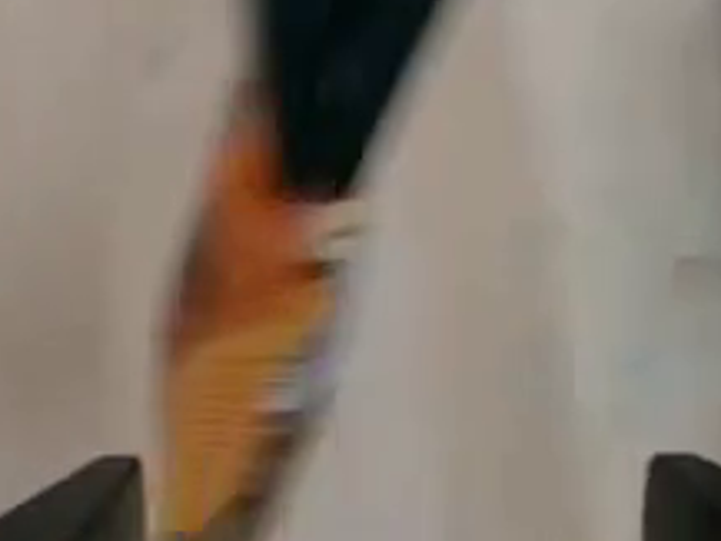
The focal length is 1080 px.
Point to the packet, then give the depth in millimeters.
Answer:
(230, 386), 134 millimeters

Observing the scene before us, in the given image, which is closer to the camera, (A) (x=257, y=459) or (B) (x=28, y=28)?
(A) (x=257, y=459)

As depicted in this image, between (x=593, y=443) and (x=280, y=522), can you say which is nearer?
(x=280, y=522)

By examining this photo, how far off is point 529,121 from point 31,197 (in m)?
0.166

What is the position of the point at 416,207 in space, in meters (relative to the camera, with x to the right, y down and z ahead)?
(0.017, -0.019, 0.338)

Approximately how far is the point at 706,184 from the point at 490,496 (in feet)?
0.472

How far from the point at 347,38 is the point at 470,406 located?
218mm

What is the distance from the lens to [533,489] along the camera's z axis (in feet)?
1.046

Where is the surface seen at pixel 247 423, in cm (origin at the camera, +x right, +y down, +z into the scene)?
(-1.4, 1.9, 13.3)

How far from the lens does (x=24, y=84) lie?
30.3 centimetres

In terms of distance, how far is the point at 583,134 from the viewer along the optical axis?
37.1cm

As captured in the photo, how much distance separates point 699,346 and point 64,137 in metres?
0.212

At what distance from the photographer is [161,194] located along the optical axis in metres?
0.308

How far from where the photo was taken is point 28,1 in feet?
1.025

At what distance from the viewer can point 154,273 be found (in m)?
0.299

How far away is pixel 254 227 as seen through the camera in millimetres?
127

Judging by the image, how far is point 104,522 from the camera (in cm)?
8.7

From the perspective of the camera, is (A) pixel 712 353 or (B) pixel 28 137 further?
(A) pixel 712 353
